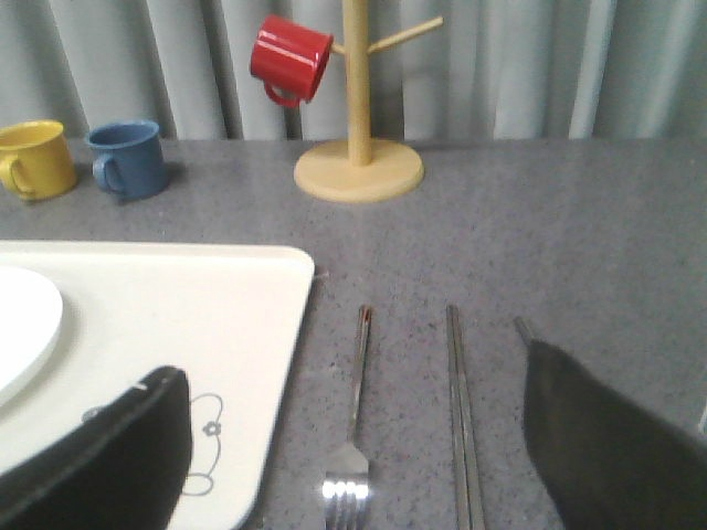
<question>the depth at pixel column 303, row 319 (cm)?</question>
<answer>That's 42.3 centimetres.</answer>
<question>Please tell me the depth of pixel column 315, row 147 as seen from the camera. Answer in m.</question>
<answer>0.694 metres from the camera.</answer>
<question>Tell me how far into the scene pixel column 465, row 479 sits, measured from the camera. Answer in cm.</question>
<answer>About 30.6 centimetres.</answer>
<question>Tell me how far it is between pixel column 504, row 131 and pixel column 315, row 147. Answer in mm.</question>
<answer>242 millimetres or so.</answer>
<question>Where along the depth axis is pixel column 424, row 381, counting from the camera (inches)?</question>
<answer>I'd estimate 14.4 inches.</answer>
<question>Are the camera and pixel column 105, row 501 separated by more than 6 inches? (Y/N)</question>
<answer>N</answer>
